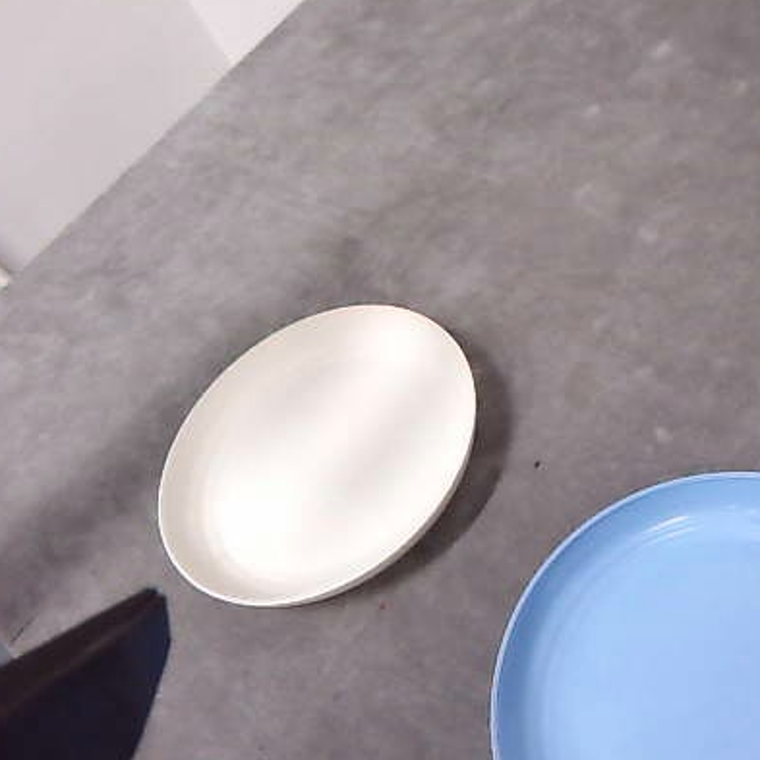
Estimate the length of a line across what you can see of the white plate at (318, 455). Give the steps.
True size ~ 19.8 cm
Edge pixels: (191, 585), (445, 331)
Size in the image = sqrt((445 - 191)**2 + (585 - 331)**2) = 359 px
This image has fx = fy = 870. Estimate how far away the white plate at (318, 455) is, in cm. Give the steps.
Depth = focal length * true size / size in the image = 870 * 19.8 / 359 = 48.0 cm
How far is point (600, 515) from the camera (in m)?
0.40
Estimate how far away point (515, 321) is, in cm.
52.7
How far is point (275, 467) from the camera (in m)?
0.52
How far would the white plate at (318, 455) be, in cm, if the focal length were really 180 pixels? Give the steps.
Depth = focal length * true size / size in the image = 180 * 19.8 / 359 = 9.9 cm
